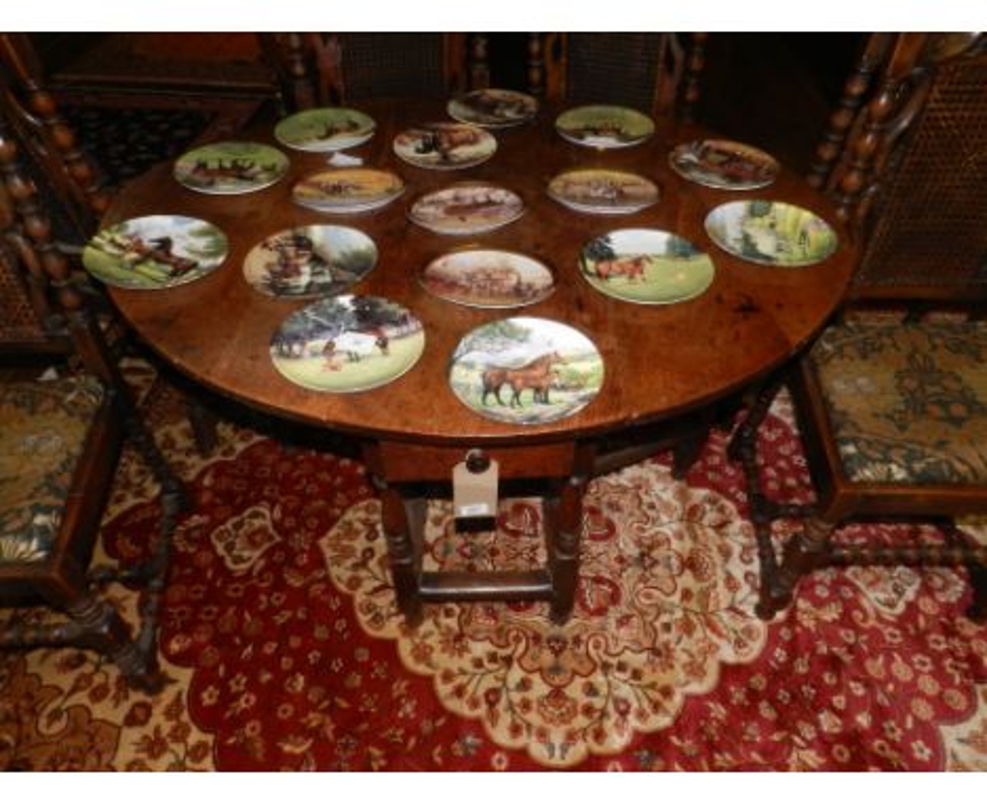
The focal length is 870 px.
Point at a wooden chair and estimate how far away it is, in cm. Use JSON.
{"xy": [372, 66], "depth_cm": 207.7}
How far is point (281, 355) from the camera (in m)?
1.25
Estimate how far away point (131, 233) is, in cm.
145.7
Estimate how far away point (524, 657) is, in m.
1.74
